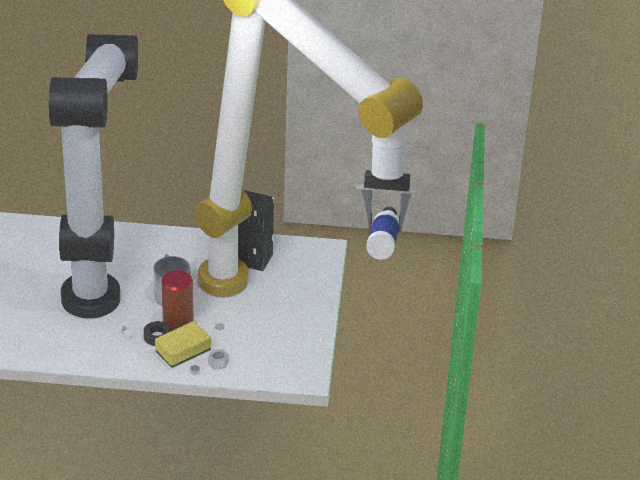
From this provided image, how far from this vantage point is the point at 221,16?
6184 millimetres

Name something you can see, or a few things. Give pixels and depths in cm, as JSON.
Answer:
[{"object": "sponge", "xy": [182, 344], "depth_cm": 360.2}, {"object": "can", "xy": [177, 298], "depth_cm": 362.5}]

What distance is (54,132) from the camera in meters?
5.59

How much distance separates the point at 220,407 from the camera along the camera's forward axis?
15.193 feet

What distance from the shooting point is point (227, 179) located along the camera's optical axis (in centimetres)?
359.0

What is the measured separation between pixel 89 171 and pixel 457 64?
5.382ft

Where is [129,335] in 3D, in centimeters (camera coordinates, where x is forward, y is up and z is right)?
(365.7, -20.2, -40.4)

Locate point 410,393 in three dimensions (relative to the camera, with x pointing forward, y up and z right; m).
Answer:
(4.698, -0.418, 0.246)

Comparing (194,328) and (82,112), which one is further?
(194,328)

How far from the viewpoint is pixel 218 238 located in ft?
12.15

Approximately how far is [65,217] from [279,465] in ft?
3.74

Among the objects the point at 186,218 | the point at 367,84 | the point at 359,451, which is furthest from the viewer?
the point at 186,218

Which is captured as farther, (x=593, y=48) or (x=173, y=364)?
(x=593, y=48)

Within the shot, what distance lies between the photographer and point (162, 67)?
5.91 m

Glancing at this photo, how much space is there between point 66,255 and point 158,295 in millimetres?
235

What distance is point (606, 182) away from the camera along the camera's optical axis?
5481mm

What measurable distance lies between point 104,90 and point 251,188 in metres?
1.99

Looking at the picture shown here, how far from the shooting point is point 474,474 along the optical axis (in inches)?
175.98
